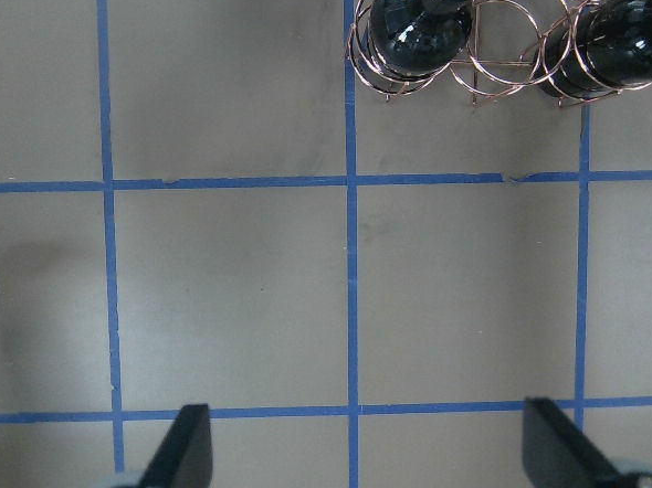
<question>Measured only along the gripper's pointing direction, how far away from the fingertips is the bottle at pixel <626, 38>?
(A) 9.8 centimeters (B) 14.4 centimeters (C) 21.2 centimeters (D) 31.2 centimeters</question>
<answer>C</answer>
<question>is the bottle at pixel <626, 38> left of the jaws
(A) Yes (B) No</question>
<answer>B</answer>
